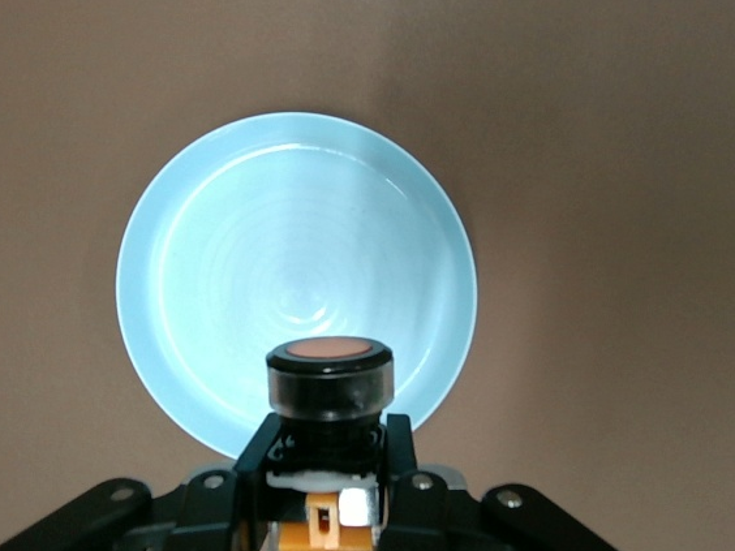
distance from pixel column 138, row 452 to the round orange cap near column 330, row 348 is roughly 205 millimetres
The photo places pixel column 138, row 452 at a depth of 289 millimetres.
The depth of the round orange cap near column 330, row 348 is 143 millimetres.
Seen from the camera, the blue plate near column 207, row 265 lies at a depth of 270 millimetres.
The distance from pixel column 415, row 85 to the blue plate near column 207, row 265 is 145 millimetres.
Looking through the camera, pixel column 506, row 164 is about 267 millimetres away.
